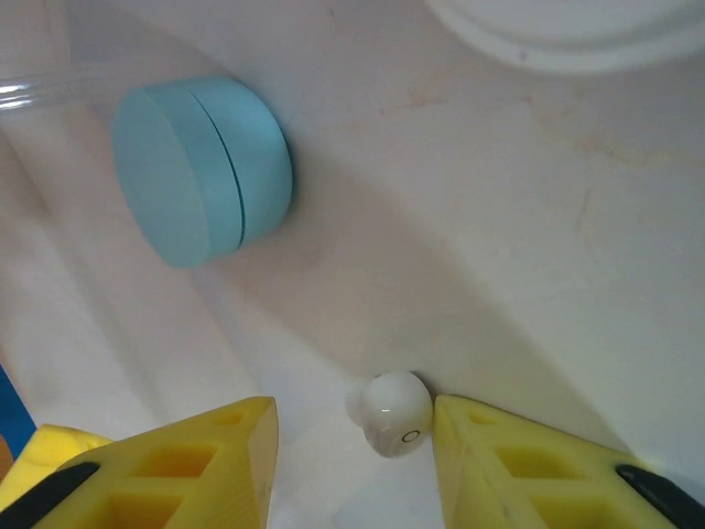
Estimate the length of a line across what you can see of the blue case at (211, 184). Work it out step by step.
True size ≈ 3.6 cm
Edges: (174, 81), (234, 249)
Apparent size = √((234 - 174)² + (249 - 81)²) = 178 px
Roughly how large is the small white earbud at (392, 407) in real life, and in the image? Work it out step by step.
True size ≈ 1.8 cm
Edges: (371, 379), (420, 445)
Apparent size = √((420 - 371)² + (445 - 379)²) = 82 px
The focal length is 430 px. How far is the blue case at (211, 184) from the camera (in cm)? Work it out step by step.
Depth = focal length · true size / apparent size = 430 · 3.6 / 178 = 8.7 cm
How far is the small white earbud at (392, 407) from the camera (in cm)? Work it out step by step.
Depth = focal length · true size / apparent size = 430 · 1.8 / 82 = 9.4 cm
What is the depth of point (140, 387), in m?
0.589
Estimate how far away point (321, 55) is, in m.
0.076
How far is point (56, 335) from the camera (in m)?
0.565
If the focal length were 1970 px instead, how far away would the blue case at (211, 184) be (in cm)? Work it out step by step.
Depth = focal length · true size / apparent size = 1970 · 3.6 / 178 = 39.8 cm
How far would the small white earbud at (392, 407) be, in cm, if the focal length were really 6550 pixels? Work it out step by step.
Depth = focal length · true size / apparent size = 6550 · 1.8 / 82 = 143.8 cm
